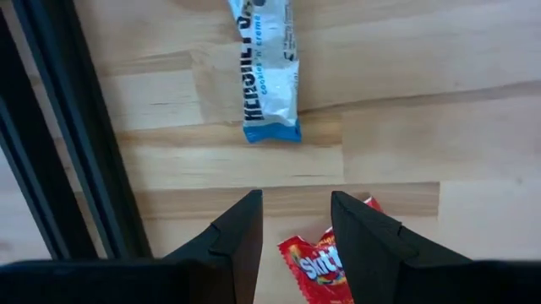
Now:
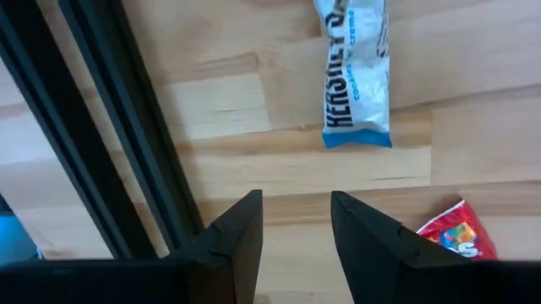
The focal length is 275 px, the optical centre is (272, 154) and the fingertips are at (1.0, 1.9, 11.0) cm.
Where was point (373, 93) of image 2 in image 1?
[280, 90]
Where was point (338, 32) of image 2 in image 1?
[245, 33]
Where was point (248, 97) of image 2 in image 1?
[182, 92]
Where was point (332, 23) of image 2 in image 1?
[241, 25]
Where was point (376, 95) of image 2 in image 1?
[283, 92]
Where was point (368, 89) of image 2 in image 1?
[275, 85]
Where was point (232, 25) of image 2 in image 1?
[167, 26]
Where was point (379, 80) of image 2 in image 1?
[288, 80]
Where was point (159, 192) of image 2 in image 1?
[95, 184]
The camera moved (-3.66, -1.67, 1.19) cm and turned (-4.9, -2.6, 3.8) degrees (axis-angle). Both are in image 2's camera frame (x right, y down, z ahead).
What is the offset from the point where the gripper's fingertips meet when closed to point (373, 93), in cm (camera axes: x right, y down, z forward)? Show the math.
Match in image 1: (280, 90)
Lens distortion: small
Corrected for the turn = (280, 90) rotated by (4.9, 2.6, -3.8) degrees = (288, 64)
Shift in x = 288 - 373 = -85 px
Pixels from centre = 288 - 272 = 16 px
Depth = (focal length · move right - pixels from centre · move ahead) / shift = (275 · (-3.66) - 16 · 1.19) / (-85) = (-1006.5 - 19.04) / (-85) = -1025.54 / (-85) = 12.1 cm
Right of the camera = (x - centre x) · depth / focal length = (373 - 272) · 12.1 / 275 = 4.4 cm
Down from the camera = (y - centre y) · depth / focal length = (93 - 154) · 12.1 / 275 = -2.7 cm
Offset = (right, down, depth) - fingertips = (4.4, -2.7, 12.1) - (1.0, 1.9, 11.0) = (3.4, -4.6, 1.1) cm
Between the fingers? no
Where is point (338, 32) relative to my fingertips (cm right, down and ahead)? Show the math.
Match in image 1: (245, 33)
Lens distortion: small
Corrected for the turn = (245, 33) rotated by (4.9, 2.6, -3.8) degrees = (248, 6)
Shift in x = 248 - 338 = -90 px
Pixels from centre = 248 - 272 = -24 px
Depth = (focal length · move right - pixels from centre · move ahead) / shift = (275 · (-3.66) - (-24) · 1.19) / (-90) = (-1006.5 - (-28.56)) / (-90) = -977.94 / (-90) = 10.9 cm
Right of the camera = (x - centre x) · depth / focal length = (338 - 272) · 10.9 / 275 = 2.6 cm
Down from the camera = (y - centre y) · depth / focal length = (32 - 154) · 10.9 / 275 = -4.8 cm
Offset = (right, down, depth) - fingertips = (2.6, -4.8, 10.9) - (1.0, 1.9, 11.0) = (1.6, -6.7, -0.1) cm
Between the fingers? no
